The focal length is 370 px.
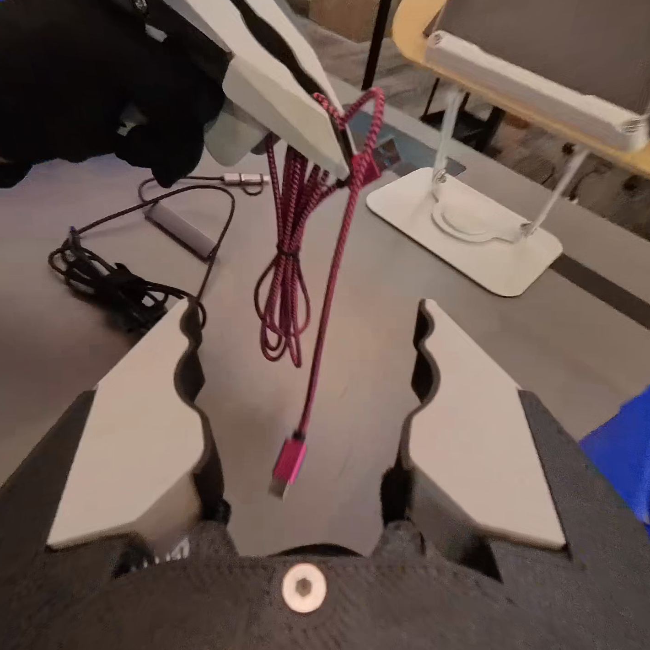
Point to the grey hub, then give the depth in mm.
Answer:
(181, 228), 390 mm

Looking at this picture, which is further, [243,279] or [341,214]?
[341,214]

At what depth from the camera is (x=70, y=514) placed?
2.32 inches

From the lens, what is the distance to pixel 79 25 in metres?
0.165

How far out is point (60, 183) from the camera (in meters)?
0.424

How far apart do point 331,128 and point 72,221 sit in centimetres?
35.6

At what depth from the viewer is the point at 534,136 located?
96.67 inches

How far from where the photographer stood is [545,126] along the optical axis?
0.346 metres

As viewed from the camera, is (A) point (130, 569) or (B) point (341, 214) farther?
(B) point (341, 214)

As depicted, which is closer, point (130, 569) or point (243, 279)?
point (130, 569)

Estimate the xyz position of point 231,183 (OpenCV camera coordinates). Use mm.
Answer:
(-122, -182, 473)

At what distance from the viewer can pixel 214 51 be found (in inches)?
5.70

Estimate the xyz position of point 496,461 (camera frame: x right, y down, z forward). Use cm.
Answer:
(3.3, 2.7, 7.2)

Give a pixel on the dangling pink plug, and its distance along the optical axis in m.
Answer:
[288, 462], 0.261 m

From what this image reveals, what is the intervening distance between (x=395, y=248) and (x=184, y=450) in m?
0.410

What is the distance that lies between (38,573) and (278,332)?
196 mm

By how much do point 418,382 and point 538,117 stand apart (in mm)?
348

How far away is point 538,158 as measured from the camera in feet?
7.462

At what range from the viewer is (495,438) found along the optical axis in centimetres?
7.7
